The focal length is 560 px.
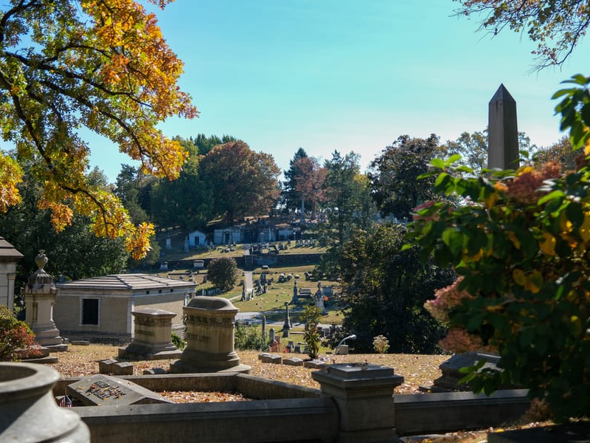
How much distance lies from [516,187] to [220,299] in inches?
414

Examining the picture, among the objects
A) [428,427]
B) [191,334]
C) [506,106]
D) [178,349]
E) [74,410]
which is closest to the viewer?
[74,410]

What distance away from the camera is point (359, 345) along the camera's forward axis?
2525 cm

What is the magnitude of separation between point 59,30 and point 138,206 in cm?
5276

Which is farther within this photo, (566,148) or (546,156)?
(566,148)

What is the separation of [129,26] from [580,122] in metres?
8.64

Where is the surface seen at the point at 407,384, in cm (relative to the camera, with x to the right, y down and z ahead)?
(210, 304, 1059)

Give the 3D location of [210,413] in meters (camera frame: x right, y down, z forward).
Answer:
(-0.85, 1.92, 5.66)

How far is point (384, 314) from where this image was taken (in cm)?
2564

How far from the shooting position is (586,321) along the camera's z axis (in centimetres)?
360

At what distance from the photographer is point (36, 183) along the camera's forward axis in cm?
3524

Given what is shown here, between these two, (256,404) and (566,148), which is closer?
(256,404)

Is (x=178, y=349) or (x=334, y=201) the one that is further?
(x=334, y=201)

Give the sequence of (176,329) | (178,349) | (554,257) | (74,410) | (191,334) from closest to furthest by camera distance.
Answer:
(554,257) < (74,410) < (191,334) < (178,349) < (176,329)

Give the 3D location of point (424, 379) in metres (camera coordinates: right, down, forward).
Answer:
(2.54, 3.11, 11.15)

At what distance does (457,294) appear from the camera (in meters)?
3.77

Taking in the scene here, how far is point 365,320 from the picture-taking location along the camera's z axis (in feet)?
85.4

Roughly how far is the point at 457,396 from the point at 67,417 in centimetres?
506

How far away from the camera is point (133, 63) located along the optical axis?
418 inches

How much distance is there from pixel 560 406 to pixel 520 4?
34.6 feet

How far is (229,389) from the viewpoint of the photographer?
974 cm

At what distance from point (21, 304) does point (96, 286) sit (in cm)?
881

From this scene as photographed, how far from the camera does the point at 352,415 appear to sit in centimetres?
598
